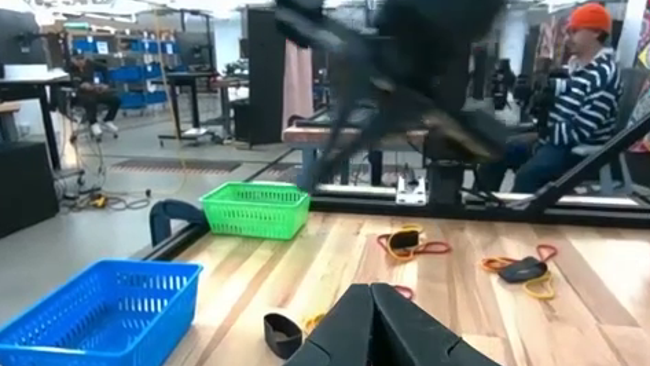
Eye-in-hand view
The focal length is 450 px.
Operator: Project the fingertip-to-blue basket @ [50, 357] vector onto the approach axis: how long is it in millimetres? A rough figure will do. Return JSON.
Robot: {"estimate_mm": 162}
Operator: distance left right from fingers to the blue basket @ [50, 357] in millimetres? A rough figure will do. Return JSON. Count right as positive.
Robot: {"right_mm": -209}
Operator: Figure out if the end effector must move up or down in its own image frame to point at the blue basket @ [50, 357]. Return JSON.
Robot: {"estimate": "down"}
